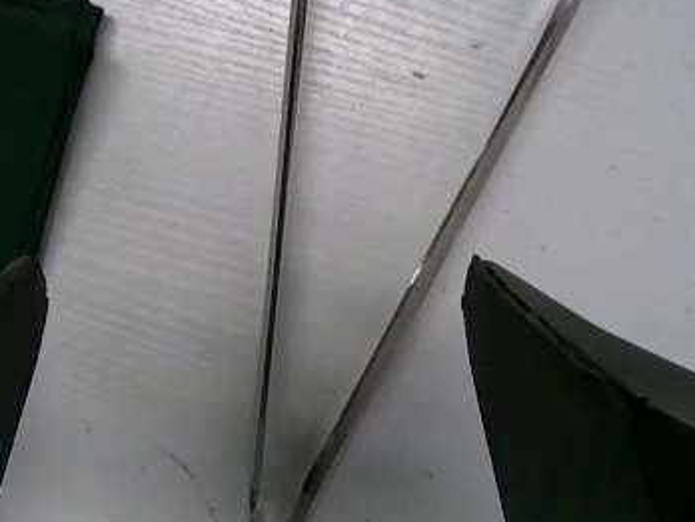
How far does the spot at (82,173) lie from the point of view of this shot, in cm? I'd say 27.1 centimeters.
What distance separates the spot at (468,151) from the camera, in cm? The depth is 27.2 centimeters.
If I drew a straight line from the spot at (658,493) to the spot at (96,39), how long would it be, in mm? Somewhere around 239 millimeters.
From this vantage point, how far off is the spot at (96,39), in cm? Roughly 26.2 centimeters.
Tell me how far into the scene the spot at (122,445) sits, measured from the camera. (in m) About 0.284 meters from the camera.
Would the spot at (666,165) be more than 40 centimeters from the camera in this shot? No.
